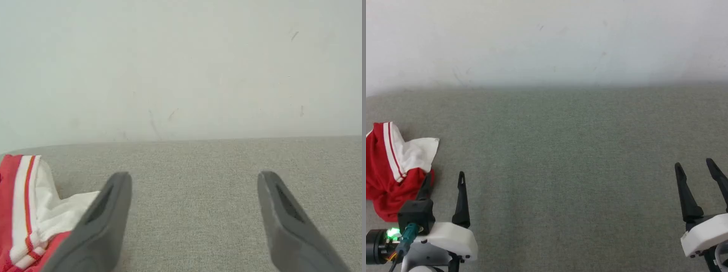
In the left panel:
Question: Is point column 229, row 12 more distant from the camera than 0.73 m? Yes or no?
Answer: no

